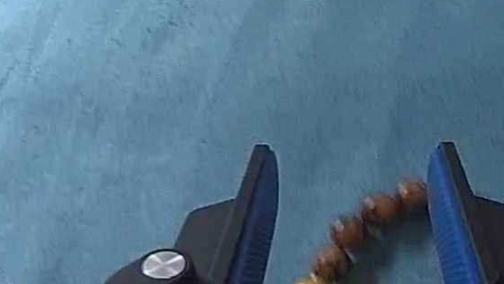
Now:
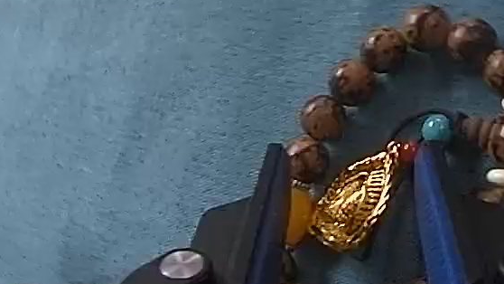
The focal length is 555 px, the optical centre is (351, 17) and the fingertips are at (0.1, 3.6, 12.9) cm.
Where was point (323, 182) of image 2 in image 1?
out of view
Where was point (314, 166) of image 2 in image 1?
[335, 270]
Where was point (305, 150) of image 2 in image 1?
[331, 257]
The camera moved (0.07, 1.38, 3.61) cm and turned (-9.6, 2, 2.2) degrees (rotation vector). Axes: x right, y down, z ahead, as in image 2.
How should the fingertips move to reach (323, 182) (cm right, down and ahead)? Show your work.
In image 1: out of view, so can't triangulate
Estimated depth ~ 13.0 cm
Right of the camera = (x - centre x) * depth / focal length = (323 - 351) * 13.0 / 555 = -0.7 cm
Down from the camera = (y - centre y) * depth / focal length = (182 - 17) * 13.0 / 555 = 3.9 cm
Offset = (right, down, depth) - fingertips = (-0.7, 3.9, 13.0) - (0.1, 3.6, 12.9) = (-0.8, 0.3, 0.1) cm
Between the fingers? yes
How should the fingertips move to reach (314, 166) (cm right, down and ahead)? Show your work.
In image 1: (335, 270)
Lens distortion: significant, but it mostly cancels in the depth
Corrected for the turn = (335, 270) rotated by (9.6, -2, -2.2) degrees = (325, 166)
Disparity in x = 325 - 314 = 11 px
Pixels from centre = 325 - 351 = -26 px
Depth = (focal length * move right - pixels from centre * move ahead) / disparity = (555 * 0.07 - (-26) * 3.61) / 11 = (38.85 - (-93.86)) / 11 = 132.71 / 11 = 12.1 cm
Right of the camera = (x - centre x) * depth / focal length = (314 - 351) * 12.1 / 555 = -0.8 cm
Down from the camera = (y - centre y) * depth / focal length = (166 - 17) * 12.1 / 555 = 3.2 cm
Offset = (right, down, depth) - fingertips = (-0.8, 3.2, 12.1) - (0.1, 3.6, 12.9) = (-0.9, -0.4, -0.8) cm
Between the fingers? yes
